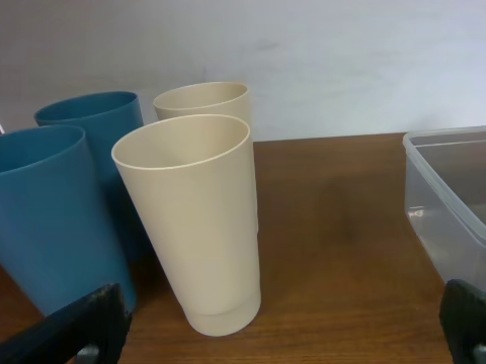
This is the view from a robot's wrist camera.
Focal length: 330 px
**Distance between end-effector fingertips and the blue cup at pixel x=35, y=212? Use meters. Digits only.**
0.199

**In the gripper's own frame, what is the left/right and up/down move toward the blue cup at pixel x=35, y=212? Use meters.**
left by 0.162 and down by 0.038

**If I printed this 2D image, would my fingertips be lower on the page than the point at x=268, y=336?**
no

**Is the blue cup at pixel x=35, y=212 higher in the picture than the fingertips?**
yes

